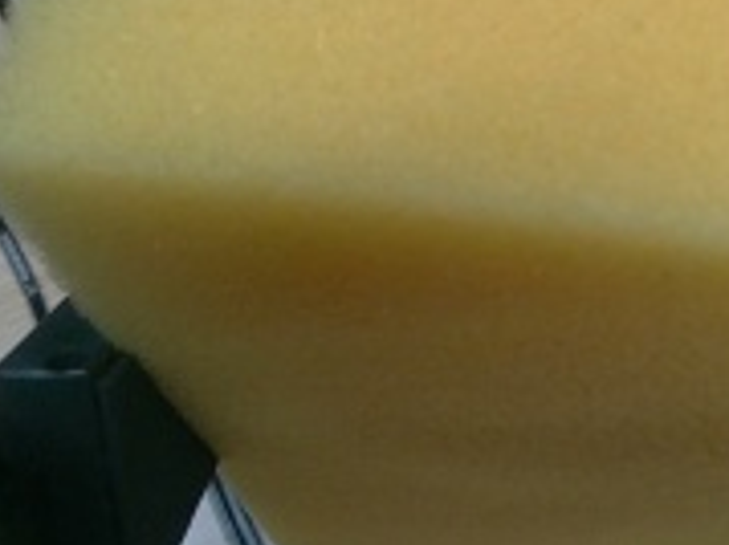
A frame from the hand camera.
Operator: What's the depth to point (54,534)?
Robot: 3.0 inches.
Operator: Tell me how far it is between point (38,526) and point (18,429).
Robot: 0.3 inches.
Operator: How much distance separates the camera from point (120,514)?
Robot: 3.0 inches.
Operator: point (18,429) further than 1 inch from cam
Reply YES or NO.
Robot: YES.
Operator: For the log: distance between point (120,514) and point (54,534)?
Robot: 0.2 inches.
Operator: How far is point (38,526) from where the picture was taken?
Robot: 3.0 inches.
